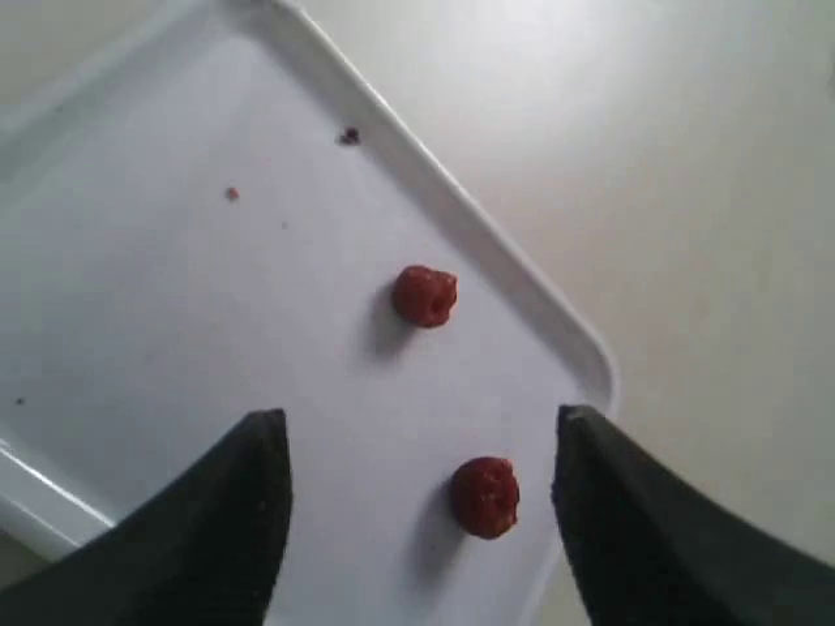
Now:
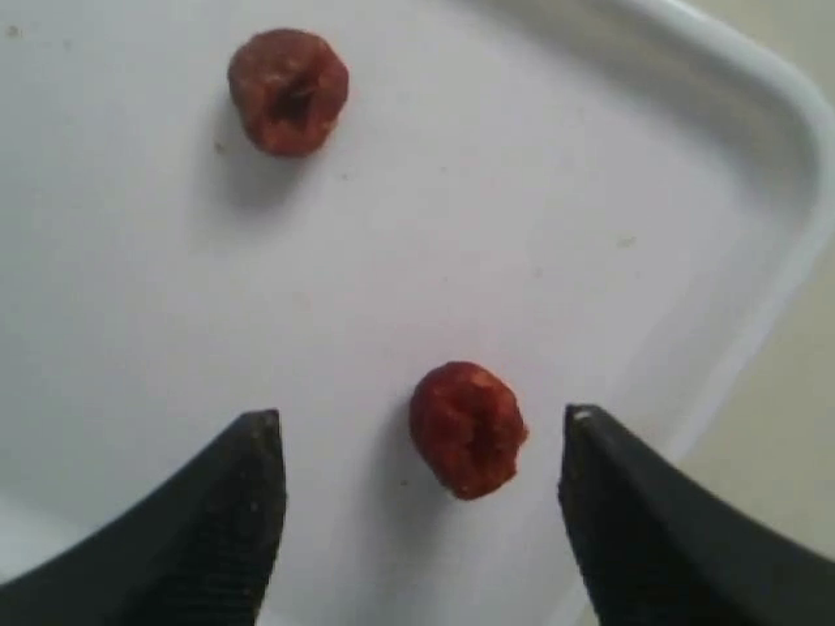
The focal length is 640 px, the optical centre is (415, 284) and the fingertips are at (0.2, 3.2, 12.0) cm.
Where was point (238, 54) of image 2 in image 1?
[415, 271]
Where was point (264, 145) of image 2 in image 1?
[419, 318]
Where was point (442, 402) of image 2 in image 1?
[485, 474]
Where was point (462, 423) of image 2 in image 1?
[497, 485]
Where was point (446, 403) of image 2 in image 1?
[487, 474]
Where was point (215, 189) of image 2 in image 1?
[365, 338]
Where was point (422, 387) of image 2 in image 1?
[463, 470]
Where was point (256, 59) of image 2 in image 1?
[429, 277]
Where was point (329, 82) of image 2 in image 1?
[452, 296]
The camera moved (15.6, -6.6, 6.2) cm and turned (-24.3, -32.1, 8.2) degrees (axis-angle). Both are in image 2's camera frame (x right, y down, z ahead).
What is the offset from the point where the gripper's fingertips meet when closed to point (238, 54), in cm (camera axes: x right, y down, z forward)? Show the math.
In image 1: (415, 271)
Lens distortion: small
With the camera's turn undone = (415, 271) rotated by (24.3, 32.1, -8.2) degrees = (821, -93)
Disparity in x = 821 − 238 = 583 px
Pixels from centre = 821 − 415 = 406 px
Depth = (focal length × move right − pixels from centre × move ahead) / disparity = (640 × 15.6 − 406 × 6.2) / 583 = (9984 − 2517.2) / 583 = 7466.8 / 583 = 12.8 cm
Right of the camera = (x − centre x) × depth / focal length = (238 − 415) × 12.8 / 640 = -3.5 cm
Down from the camera = (y − centre y) × depth / focal length = (54 − 284) × 12.8 / 640 = -4.6 cm
From the fingertips = (right, down, depth) − fingertips = (-3.5, -4.6, 12.8) − (0.2, 3.2, 12.0) = (-3.7, -7.8, 0.8) cm
Between the fingers? no
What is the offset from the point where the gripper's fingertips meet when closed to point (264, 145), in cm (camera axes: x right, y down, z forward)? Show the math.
In image 1: (419, 318)
Lens distortion: small
With the camera's turn undone = (419, 318) rotated by (24.3, 32.1, -8.2) degrees = (828, -28)
Disparity in x = 828 − 264 = 564 px
Pixels from centre = 828 − 415 = 413 px
Depth = (focal length × move right − pixels from centre × move ahead) / disparity = (640 × 15.6 − 413 × 6.2) / 564 = (9984 − 2560.6) / 564 = 7423.4 / 564 = 13.2 cm
Right of the camera = (x − centre x) × depth / focal length = (264 − 415) × 13.2 / 640 = -3.1 cm
Down from the camera = (y − centre y) × depth / focal length = (145 − 284) × 13.2 / 640 = -2.9 cm
From the fingertips = (right, down, depth) − fingertips = (-3.1, -2.9, 13.2) − (0.2, 3.2, 12.0) = (-3.3, -6.1, 1.2) cm
Between the fingers? no
